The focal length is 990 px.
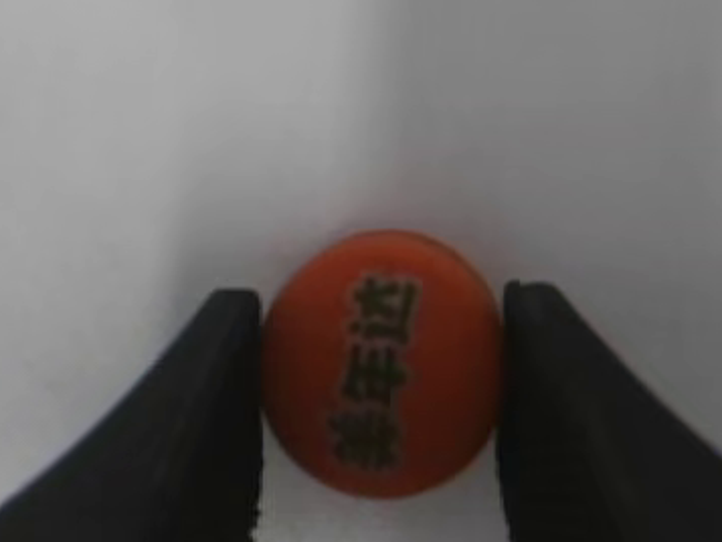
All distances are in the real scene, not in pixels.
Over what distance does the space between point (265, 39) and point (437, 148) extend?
2.5 centimetres

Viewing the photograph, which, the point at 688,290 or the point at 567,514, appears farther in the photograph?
the point at 688,290

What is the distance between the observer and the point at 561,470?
92 millimetres

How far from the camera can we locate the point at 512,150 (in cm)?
12.1

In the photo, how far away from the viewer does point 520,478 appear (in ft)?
0.362

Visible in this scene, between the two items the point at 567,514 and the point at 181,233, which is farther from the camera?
the point at 181,233

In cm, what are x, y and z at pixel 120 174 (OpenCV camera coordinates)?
(-3.0, -1.2, 12.4)

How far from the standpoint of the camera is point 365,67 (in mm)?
121

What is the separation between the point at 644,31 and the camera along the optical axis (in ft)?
0.388

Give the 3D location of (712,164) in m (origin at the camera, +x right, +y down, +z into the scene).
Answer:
(0.043, -0.013, 0.119)

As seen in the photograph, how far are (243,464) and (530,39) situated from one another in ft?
0.196

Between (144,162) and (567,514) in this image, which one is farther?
(144,162)

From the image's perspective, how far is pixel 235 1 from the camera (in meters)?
0.121

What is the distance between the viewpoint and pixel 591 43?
119mm

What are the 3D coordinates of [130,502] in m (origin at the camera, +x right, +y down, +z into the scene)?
(-0.017, 0.017, 0.079)

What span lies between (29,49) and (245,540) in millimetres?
64

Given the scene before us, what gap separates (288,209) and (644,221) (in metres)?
0.044

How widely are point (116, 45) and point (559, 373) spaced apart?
0.222 feet

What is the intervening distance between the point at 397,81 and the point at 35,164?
0.046m

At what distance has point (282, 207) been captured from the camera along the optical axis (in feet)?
0.404

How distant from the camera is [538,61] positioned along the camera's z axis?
119 millimetres
